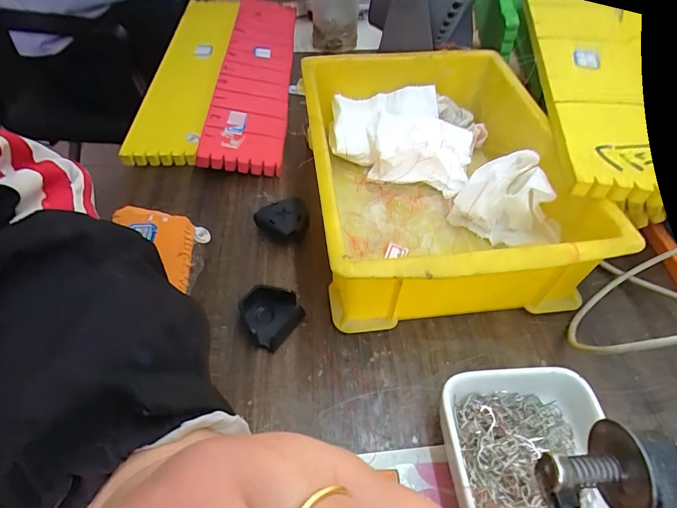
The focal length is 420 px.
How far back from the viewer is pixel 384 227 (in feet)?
1.12

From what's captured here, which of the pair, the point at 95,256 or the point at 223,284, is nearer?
the point at 95,256

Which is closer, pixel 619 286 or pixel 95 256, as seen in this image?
pixel 95 256

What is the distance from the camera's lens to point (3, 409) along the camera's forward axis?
0.496ft

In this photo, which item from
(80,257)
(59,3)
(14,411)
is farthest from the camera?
(59,3)

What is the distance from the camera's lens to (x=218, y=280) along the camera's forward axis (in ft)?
0.99

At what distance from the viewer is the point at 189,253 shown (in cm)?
31.2

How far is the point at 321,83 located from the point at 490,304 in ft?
0.79

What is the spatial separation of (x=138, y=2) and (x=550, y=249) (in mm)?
824

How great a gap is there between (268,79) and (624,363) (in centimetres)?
41.5

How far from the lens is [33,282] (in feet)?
0.63

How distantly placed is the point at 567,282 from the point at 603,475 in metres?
0.19

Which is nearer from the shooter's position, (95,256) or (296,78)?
(95,256)

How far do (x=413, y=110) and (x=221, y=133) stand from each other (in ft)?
0.58

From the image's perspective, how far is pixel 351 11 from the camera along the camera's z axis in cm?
52.9

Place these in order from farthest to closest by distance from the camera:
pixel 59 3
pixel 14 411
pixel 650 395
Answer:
pixel 59 3 → pixel 650 395 → pixel 14 411

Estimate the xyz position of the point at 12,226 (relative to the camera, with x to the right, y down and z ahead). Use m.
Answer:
(-0.164, -0.014, 0.211)

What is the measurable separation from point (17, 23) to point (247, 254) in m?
0.71

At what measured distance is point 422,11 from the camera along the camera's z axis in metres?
0.39

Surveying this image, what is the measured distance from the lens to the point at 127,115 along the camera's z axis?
82.4 cm

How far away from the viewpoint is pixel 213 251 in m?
0.33

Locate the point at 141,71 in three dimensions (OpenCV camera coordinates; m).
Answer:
(-0.331, -0.307, 0.708)

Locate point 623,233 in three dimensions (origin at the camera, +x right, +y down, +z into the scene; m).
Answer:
(0.164, -0.012, 0.242)
